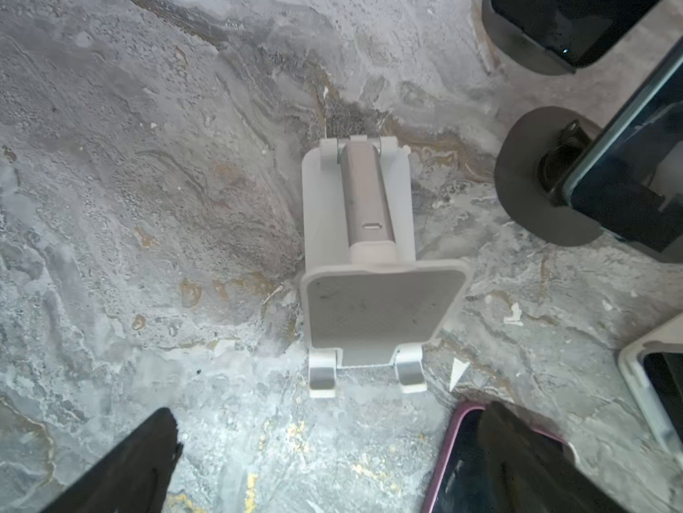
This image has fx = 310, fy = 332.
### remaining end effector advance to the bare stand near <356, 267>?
The approach depth from the fingertips to the bare stand near <356, 267> is about 34 millimeters.

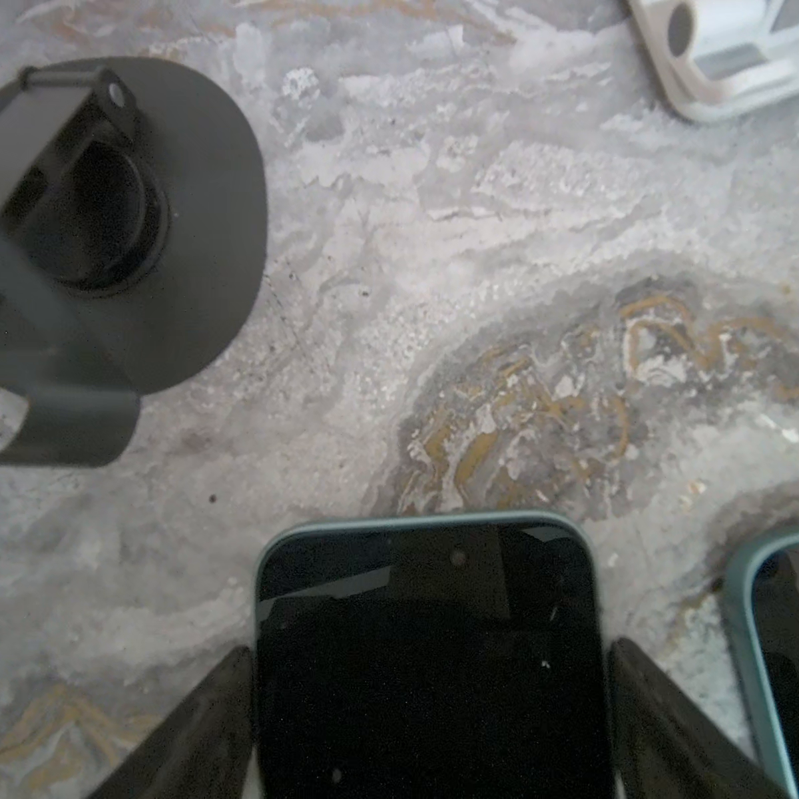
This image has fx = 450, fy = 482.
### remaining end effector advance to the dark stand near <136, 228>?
The approach depth from the fingertips to the dark stand near <136, 228> is about 52 millimeters.

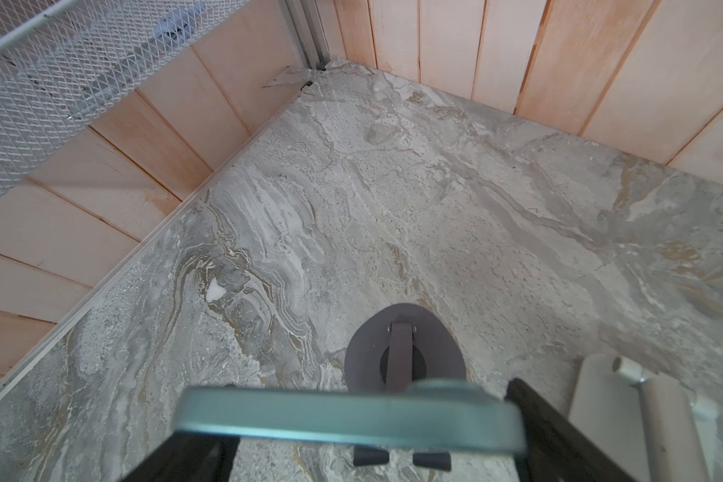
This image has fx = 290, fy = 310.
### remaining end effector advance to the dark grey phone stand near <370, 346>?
The approach depth from the fingertips to the dark grey phone stand near <370, 346> is about 98 millimeters.

